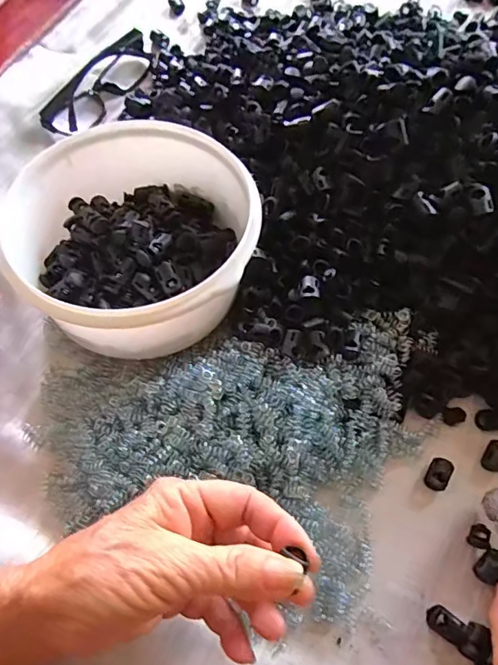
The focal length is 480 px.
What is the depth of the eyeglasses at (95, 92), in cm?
44.3
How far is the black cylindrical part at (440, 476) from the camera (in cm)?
31.5
